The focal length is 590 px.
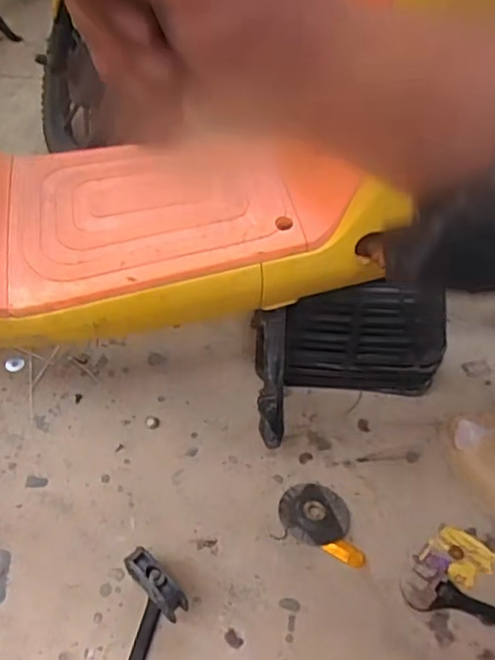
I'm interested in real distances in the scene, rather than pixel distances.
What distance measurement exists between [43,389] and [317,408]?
0.418 m

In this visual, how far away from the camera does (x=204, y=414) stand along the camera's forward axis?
87.3 centimetres

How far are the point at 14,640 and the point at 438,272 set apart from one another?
0.632 metres

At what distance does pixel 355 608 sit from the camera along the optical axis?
27.44 inches

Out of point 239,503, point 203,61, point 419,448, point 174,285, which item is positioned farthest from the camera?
point 419,448

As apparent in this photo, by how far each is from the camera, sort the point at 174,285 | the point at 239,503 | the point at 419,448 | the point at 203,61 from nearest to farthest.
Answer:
the point at 203,61 < the point at 174,285 < the point at 239,503 < the point at 419,448

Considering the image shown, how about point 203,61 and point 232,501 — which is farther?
point 232,501

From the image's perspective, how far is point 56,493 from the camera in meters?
0.768

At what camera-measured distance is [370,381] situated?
0.906 m

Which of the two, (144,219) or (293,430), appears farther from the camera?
(293,430)

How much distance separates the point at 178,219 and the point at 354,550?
46.2 cm

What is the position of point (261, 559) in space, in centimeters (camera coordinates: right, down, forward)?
(1.7, 28.6, 72.7)

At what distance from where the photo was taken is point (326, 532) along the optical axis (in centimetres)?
75.0

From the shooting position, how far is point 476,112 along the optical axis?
239mm

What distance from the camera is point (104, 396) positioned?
0.882 m

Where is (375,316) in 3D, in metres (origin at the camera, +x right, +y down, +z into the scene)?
(0.172, -0.018, 0.815)

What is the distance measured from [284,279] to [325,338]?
0.166m

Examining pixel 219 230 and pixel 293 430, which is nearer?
pixel 219 230

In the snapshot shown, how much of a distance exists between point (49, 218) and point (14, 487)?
364mm

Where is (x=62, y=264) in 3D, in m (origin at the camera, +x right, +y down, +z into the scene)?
(-0.209, -0.073, 0.652)

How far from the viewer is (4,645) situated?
63.4 centimetres

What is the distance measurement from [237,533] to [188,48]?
65.7 cm

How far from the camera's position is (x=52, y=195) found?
0.713 metres
